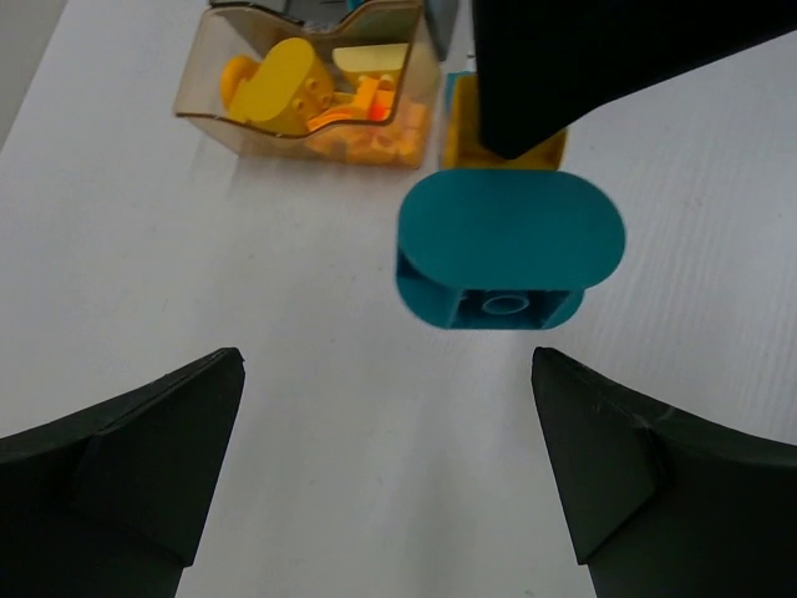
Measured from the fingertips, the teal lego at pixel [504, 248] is 5.1 centimeters away.
